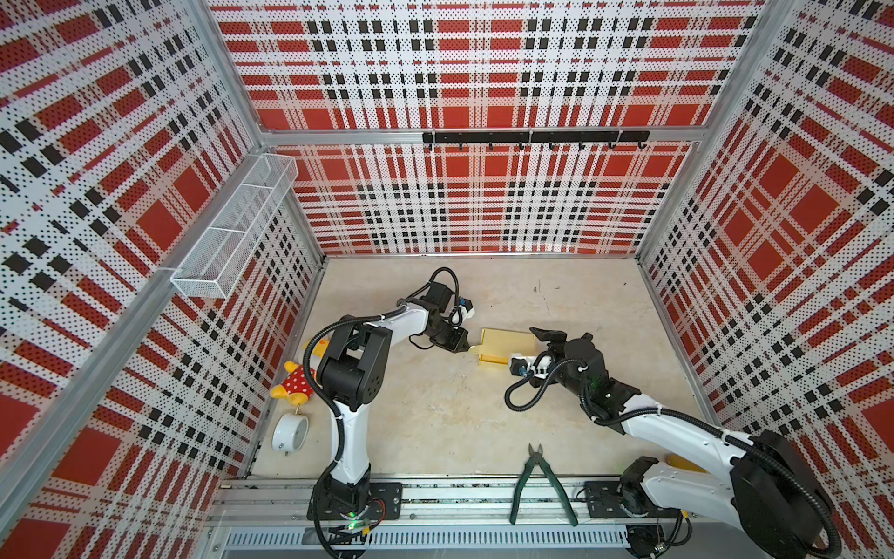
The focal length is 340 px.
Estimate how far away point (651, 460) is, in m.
0.66
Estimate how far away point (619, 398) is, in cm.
60.8
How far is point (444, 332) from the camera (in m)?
0.86
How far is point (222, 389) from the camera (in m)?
0.79
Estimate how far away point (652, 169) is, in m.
1.01
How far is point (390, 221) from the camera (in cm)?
117.2
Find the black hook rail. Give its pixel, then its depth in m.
(430, 139), 0.898 m
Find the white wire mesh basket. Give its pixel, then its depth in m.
(239, 224), 0.781 m
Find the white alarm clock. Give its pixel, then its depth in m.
(290, 432), 0.778 m
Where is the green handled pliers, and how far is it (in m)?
(535, 457), 0.803 m
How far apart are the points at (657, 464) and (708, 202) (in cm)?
70.7
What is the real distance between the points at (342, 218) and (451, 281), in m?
0.49
